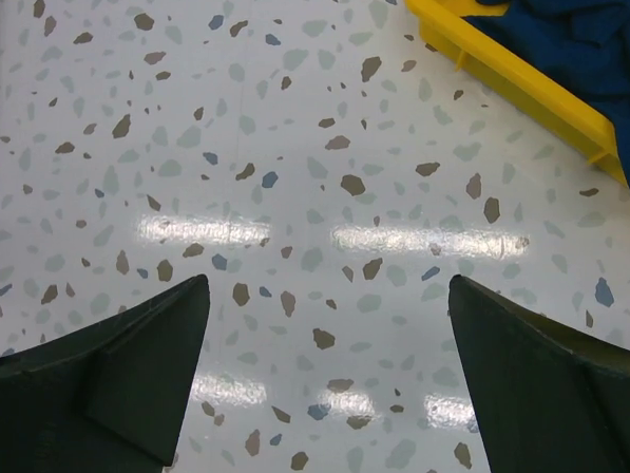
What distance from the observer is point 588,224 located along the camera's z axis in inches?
12.25

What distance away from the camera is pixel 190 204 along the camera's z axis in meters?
0.364

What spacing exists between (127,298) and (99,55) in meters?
0.230

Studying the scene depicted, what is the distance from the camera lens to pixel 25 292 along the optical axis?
0.380 meters

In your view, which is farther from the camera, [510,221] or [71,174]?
[71,174]

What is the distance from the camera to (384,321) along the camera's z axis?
1.077 ft

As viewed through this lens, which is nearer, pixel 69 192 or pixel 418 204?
pixel 418 204

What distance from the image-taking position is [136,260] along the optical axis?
36.7cm

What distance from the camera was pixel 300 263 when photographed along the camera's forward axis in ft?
1.128

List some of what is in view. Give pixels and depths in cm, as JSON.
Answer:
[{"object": "navy shirt", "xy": [597, 40], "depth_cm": 28.7}, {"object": "yellow tray", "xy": [512, 75], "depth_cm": 27.5}]

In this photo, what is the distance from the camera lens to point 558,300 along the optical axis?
0.308m

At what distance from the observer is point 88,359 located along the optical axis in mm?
79

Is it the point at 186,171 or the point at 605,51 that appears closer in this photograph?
the point at 605,51

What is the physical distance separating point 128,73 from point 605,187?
42.2 centimetres

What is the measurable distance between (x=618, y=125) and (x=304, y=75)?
23.9cm

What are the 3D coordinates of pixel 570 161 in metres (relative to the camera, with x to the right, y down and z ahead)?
(0.202, -0.060, 0.318)

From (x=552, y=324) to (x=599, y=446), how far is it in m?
0.037

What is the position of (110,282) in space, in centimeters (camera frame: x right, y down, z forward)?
(-17.9, 4.0, 36.9)
